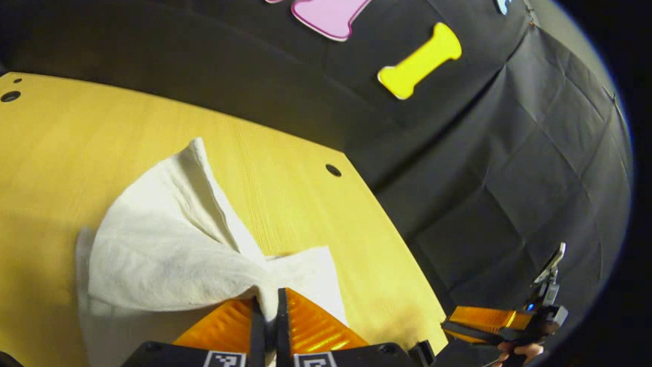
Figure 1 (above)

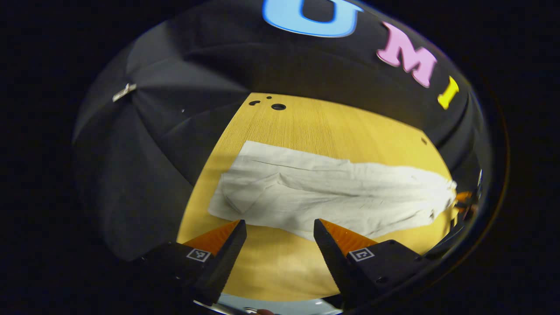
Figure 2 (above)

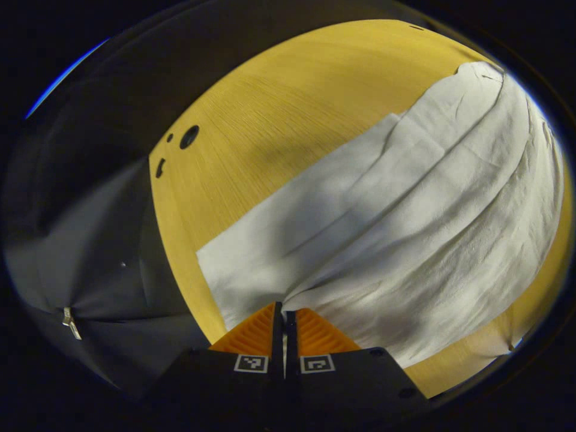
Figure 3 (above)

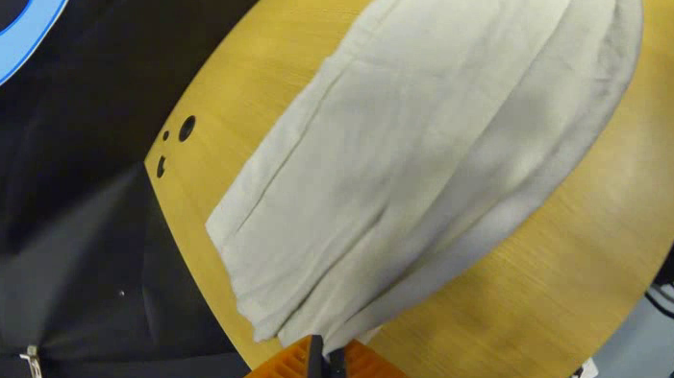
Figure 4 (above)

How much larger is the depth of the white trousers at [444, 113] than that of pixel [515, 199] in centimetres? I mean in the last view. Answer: 3.4
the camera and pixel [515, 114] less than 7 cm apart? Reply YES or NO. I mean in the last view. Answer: NO.
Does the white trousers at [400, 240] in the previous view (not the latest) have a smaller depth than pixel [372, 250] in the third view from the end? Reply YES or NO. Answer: NO.
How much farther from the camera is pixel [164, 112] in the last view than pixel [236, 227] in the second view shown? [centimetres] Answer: 37.9
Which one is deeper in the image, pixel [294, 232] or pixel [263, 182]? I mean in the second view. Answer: pixel [263, 182]
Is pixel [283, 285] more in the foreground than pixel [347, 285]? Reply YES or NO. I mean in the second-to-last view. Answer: NO.
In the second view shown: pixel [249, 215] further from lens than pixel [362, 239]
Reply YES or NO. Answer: YES.
